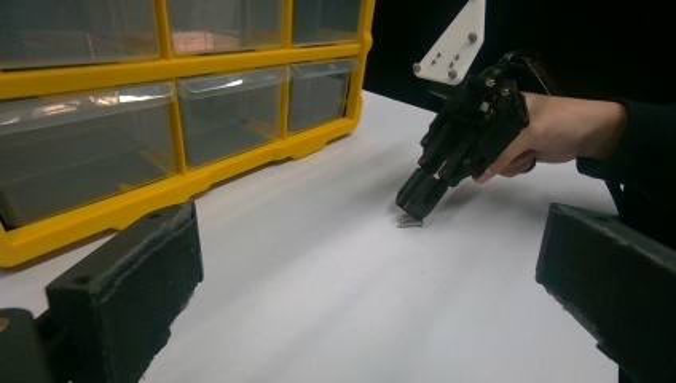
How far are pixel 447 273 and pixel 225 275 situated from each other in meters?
0.17

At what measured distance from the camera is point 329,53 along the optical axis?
0.38 meters

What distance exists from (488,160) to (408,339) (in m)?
0.16

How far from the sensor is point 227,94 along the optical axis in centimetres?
30.4

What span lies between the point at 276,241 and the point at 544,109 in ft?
0.85

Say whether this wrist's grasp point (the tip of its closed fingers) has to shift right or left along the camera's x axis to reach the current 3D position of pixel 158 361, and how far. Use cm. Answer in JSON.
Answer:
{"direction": "left", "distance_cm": 10.6}

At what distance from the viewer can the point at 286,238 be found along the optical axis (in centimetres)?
28.2

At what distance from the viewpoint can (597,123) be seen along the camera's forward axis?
30.3 cm

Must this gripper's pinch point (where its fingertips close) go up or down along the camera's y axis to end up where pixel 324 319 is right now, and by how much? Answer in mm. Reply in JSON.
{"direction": "down", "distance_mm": 74}

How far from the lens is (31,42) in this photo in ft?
0.62

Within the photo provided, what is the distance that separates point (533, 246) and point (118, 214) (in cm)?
34.6

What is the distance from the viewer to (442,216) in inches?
13.18

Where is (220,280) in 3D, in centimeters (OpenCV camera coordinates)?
(-8.1, 6.1, 23.8)

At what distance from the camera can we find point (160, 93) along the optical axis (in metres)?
0.25

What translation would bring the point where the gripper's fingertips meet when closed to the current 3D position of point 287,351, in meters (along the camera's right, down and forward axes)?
(-0.038, 0.085, 0.085)

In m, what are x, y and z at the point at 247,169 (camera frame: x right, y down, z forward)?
(-0.090, -0.022, 0.348)

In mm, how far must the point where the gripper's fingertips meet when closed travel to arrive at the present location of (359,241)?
180

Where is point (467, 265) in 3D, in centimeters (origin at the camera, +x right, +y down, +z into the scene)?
(10.6, 6.0, 28.0)

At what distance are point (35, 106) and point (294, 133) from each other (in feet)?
0.77

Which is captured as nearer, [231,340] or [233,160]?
[231,340]

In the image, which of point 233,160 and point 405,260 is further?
point 233,160

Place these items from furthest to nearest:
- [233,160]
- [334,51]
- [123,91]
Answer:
1. [334,51]
2. [233,160]
3. [123,91]

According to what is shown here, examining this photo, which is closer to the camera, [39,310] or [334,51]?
[39,310]

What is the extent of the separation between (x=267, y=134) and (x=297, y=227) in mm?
121

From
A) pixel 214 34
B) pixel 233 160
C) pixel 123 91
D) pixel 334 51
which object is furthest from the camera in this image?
pixel 334 51

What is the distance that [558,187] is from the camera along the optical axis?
0.42 meters

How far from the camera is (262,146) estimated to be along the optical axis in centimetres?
36.3
